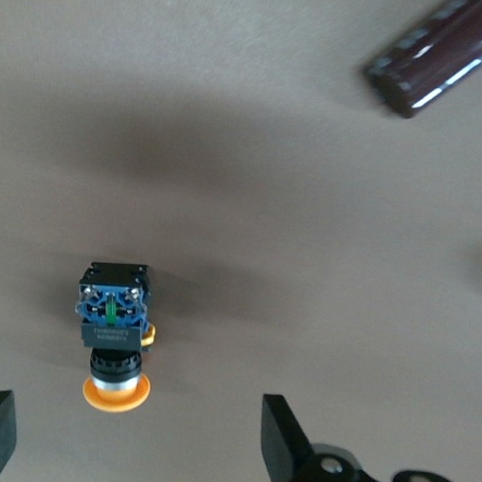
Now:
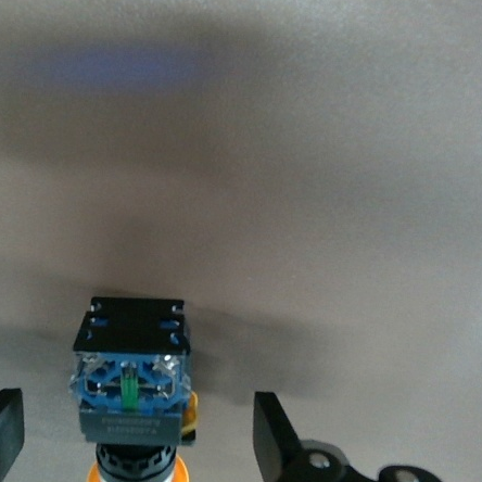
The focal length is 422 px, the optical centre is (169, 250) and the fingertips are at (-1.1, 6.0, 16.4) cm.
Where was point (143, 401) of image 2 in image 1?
[119, 318]
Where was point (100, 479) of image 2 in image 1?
[92, 377]
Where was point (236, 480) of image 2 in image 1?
[184, 402]
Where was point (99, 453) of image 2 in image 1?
[92, 358]
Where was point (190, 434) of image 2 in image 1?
[148, 348]
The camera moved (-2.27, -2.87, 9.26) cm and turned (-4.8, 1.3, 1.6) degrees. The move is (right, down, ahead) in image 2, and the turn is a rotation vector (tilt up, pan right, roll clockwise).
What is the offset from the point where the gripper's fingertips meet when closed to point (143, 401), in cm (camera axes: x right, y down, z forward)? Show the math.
Same point in image 1: (119, 318)
Lens distortion: small
Without the rotation = (119, 318) rotated by (4.8, -1.3, -1.6) degrees = (111, 284)
Shift in y = 284 - 401 = -117 px
Pixels from centre = 284 - 250 = 34 px
Depth = (focal length * move down - pixels from centre * move ahead) / shift = (422 * (-2.87) - 34 * 9.26) / (-117) = (-1211.14 - 314.84) / (-117) = -1525.98 / (-117) = 13.0 cm
Right of the camera = (x - centre x) * depth / focal length = (143 - 169) * 13.0 / 422 = -0.8 cm
Down from the camera = (y - centre y) * depth / focal length = (401 - 250) * 13.0 / 422 = 4.7 cm
Offset = (right, down, depth) - fingertips = (-0.8, 4.7, 13.0) - (-1.1, 6.0, 16.4) = (0.3, -1.3, -3.4) cm
Would closing now pinch that exact spot? maybe
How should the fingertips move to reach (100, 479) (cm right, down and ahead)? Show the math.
Same point in image 1: (92, 377)
Lens distortion: small
Without the rotation = (92, 377) rotated by (4.8, -1.3, -1.6) degrees = (87, 342)
Shift in y = 342 - 479 = -137 px
Pixels from centre = 342 - 250 = 92 px
Depth = (focal length * move down - pixels from centre * move ahead) / shift = (422 * (-2.87) - 92 * 9.26) / (-137) = (-1211.14 - 851.92) / (-137) = -2063.06 / (-137) = 15.1 cm
Right of the camera = (x - centre x) * depth / focal length = (100 - 169) * 15.1 / 422 = -2.5 cm
Down from the camera = (y - centre y) * depth / focal length = (479 - 250) * 15.1 / 422 = 8.2 cm
Offset = (right, down, depth) - fingertips = (-2.5, 8.2, 15.1) - (-1.1, 6.0, 16.4) = (-1.4, 2.2, -1.3) cm
Would closing now pinch that exact spot? no
